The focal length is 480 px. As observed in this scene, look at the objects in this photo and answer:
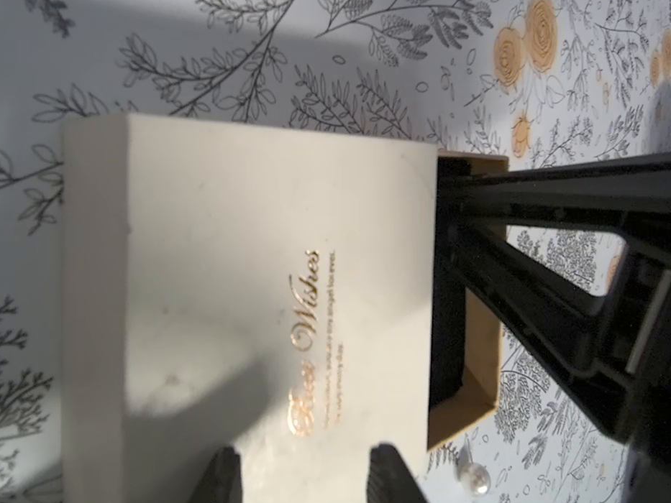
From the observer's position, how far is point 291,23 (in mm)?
140

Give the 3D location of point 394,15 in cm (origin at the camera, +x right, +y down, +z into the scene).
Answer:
(2.2, -8.2, 17.4)

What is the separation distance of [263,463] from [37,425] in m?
0.05

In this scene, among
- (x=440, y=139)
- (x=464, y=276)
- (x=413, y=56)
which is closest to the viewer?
(x=464, y=276)

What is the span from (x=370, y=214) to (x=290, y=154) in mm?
30

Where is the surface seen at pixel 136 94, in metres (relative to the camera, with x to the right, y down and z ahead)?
(-0.048, -0.036, 0.109)

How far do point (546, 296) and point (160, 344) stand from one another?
11.4cm

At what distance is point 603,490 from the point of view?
16.77 inches

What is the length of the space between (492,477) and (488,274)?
0.16 m

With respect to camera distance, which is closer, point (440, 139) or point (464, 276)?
point (464, 276)

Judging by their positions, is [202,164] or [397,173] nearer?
[202,164]

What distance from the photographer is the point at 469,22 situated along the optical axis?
0.689 ft

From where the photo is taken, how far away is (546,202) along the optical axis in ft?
0.45

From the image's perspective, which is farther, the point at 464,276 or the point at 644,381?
the point at 464,276

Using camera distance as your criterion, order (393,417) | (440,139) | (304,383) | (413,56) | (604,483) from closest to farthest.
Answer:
(304,383) → (393,417) → (413,56) → (440,139) → (604,483)

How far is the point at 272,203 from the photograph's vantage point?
0.10 metres

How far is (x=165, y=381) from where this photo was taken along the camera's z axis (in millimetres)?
87

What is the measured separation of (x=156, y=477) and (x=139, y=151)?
0.179 feet

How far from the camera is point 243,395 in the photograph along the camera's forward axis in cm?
10.0

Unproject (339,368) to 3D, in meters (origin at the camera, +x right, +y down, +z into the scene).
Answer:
(0.000, 0.026, 0.120)

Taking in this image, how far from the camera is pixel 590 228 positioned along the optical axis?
13.0cm

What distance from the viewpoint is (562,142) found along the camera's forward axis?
0.980 feet

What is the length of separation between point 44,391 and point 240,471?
0.05 meters
